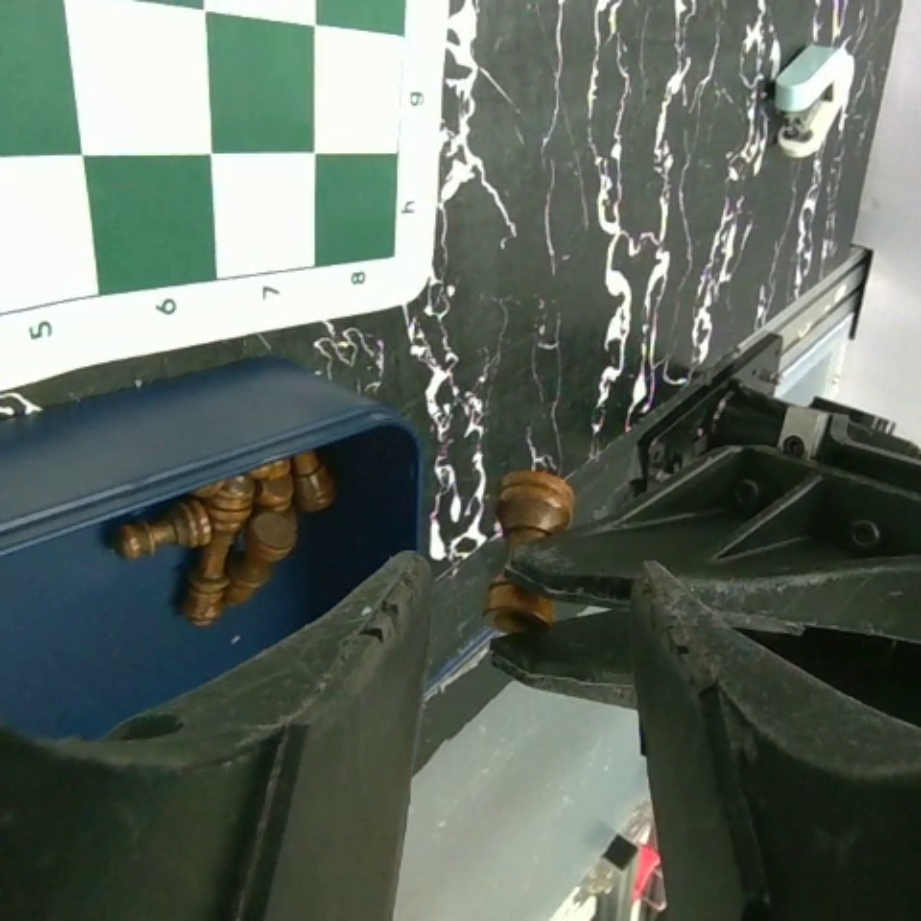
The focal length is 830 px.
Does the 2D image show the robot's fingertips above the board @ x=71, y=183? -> no
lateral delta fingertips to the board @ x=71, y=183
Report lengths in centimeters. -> left by 11.8
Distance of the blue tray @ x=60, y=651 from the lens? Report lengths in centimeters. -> 25.8
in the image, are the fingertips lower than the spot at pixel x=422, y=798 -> no
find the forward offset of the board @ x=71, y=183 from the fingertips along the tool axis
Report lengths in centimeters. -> 11.0
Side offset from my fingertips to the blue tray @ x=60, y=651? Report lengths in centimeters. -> left by 14.8
